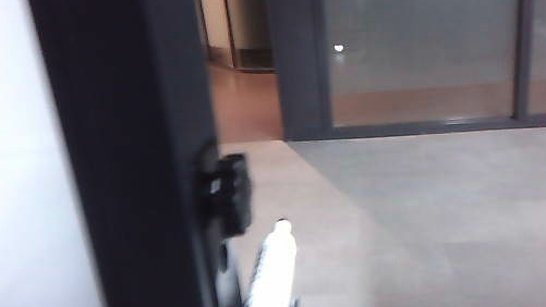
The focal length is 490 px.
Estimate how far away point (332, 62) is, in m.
2.872
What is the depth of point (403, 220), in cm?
203.8
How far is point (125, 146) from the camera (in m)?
0.119
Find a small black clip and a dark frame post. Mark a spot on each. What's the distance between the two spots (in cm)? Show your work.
Small black clip: at (223, 192), depth ≈ 13.1 cm
Dark frame post: at (141, 183), depth ≈ 12.2 cm
Gap in the image plane ≈ 1.9 cm
Depth gap = 13.1 − 12.2 = 0.9 cm
Total distance = √(gap in the image plane² + depth gap²) = √(1.9² + 0.9²) = 2.1 cm
